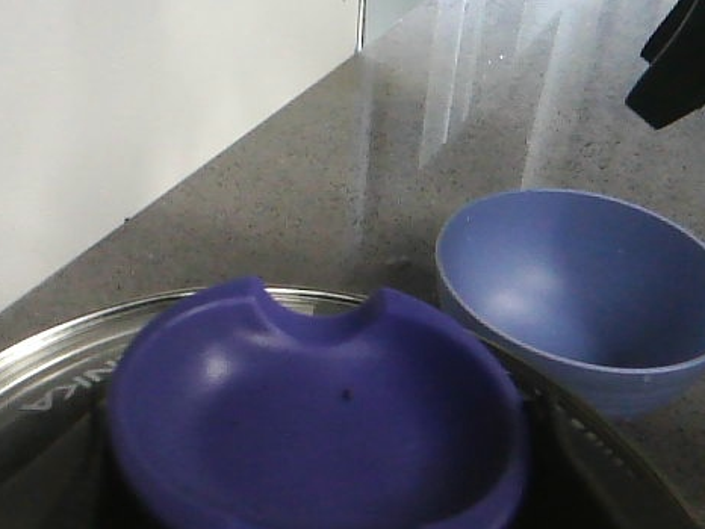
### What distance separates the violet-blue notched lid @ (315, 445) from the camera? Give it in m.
Approx. 0.113 metres.

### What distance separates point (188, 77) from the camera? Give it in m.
Approx. 0.514 metres.

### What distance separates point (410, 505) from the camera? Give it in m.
Approx. 0.106 metres.

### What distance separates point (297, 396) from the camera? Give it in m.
Approx. 0.119 metres.

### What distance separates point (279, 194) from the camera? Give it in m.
Approx. 0.533 metres.

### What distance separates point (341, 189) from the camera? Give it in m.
Approx. 0.543 metres.

